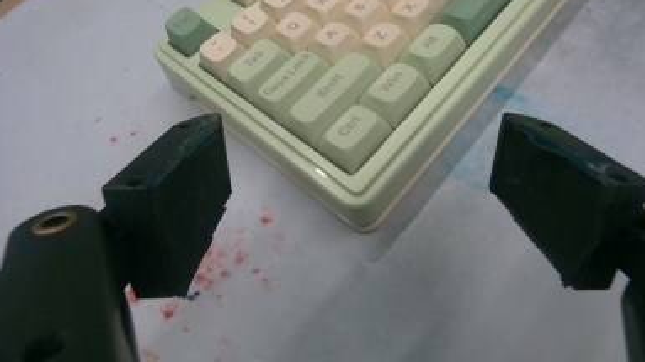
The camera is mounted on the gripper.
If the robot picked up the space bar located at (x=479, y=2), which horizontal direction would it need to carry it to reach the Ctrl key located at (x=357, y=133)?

Left

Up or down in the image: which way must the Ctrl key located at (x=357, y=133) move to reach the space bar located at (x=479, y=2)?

Up

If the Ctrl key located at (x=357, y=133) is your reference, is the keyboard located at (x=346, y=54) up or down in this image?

Up

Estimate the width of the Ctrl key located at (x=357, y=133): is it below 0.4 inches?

No

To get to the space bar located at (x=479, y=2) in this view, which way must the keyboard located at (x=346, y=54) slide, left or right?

Right

